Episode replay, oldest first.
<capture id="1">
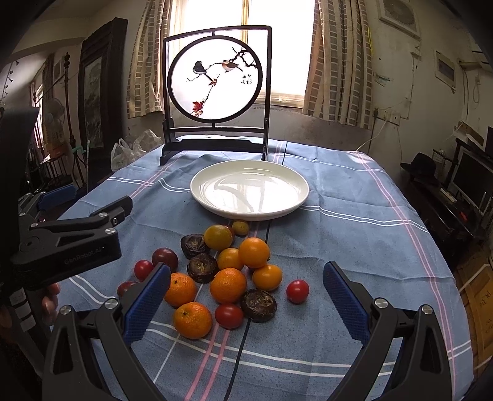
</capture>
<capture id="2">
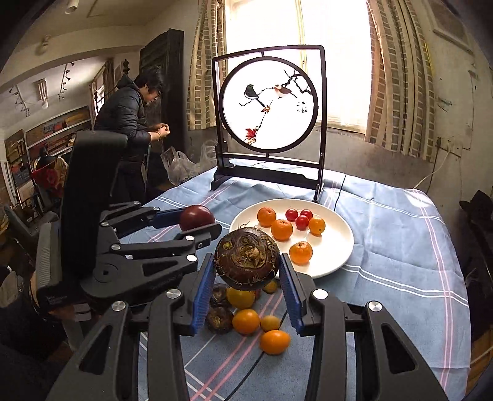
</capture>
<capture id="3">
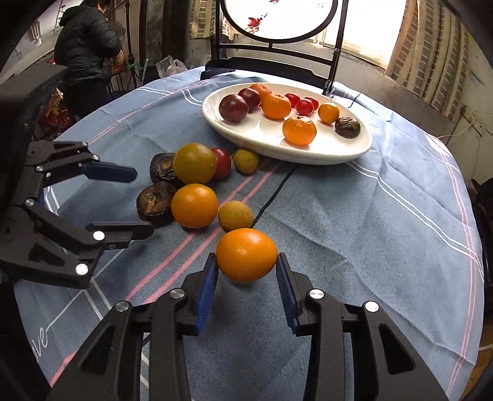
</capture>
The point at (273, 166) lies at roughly 207 mm from the camera.
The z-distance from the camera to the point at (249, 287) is 128 mm.
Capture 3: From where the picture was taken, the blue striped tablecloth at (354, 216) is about 171 mm away.
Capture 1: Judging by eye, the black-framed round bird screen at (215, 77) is 472 mm from the camera.
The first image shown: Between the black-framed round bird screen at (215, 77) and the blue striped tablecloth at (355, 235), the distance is 567 mm.
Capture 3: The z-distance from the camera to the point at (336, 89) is 440 mm.
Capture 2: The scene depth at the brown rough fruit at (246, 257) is 106 mm.
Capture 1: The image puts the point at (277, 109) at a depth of 1109 mm.
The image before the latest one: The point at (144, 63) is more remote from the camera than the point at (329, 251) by 939 mm.
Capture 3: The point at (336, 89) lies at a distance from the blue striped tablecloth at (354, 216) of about 485 mm.
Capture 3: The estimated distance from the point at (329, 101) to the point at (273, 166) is 225 mm.
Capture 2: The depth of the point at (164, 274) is 103 mm.
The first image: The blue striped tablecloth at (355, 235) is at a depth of 317 mm.
